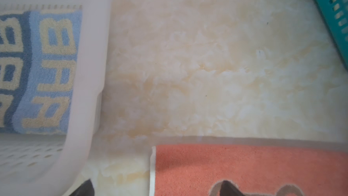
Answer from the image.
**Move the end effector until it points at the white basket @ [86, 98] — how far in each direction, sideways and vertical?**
Left 3.8 cm, then up 6.2 cm

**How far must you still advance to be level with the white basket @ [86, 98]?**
0.8 cm

